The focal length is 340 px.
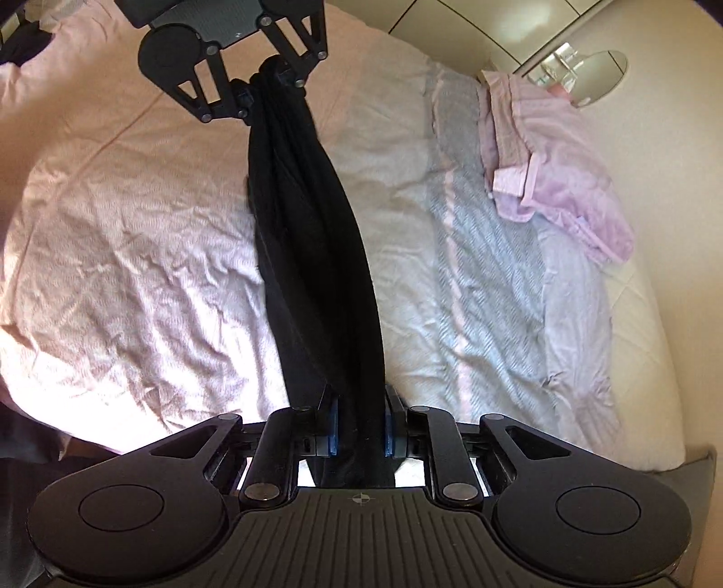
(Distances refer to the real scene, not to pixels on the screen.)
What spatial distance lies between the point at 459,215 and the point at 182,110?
0.580m

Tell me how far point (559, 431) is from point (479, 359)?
0.282 m

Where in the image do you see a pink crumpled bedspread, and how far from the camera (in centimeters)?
(126,253), 30.6 centimeters

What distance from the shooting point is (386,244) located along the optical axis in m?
0.532

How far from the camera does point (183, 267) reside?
13.50 inches

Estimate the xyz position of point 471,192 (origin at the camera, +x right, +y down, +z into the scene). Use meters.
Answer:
(0.248, -0.289, 0.733)

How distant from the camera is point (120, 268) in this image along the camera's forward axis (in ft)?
0.974

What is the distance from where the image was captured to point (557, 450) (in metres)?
0.067

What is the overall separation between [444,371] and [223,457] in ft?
1.517

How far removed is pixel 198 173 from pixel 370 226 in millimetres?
281

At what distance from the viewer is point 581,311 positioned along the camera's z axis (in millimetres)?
747

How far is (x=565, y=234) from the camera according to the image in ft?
2.589

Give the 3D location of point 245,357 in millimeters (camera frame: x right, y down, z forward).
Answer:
(-134, 47, 355)

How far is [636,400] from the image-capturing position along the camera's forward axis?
2.156 feet

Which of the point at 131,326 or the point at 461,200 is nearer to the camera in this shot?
the point at 131,326

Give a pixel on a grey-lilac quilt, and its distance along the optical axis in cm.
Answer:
(492, 289), 65.1 cm

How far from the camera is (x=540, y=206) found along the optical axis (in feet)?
2.403

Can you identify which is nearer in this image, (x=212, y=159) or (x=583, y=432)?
(x=212, y=159)

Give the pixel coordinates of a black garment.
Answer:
[316, 253]

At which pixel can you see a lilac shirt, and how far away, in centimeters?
(556, 180), 69.2 centimeters

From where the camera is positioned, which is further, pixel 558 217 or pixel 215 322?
pixel 558 217

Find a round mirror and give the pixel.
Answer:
(592, 75)
